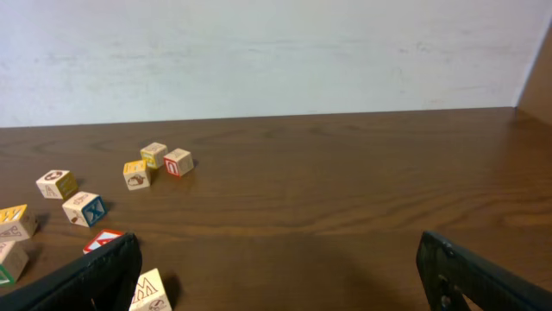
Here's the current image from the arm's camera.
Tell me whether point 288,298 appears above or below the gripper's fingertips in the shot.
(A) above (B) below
B

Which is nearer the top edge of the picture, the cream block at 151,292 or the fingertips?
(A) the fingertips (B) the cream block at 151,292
A

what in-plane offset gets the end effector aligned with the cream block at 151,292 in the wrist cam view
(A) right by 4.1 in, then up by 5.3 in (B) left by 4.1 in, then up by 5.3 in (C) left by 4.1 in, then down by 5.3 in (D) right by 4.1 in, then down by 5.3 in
C

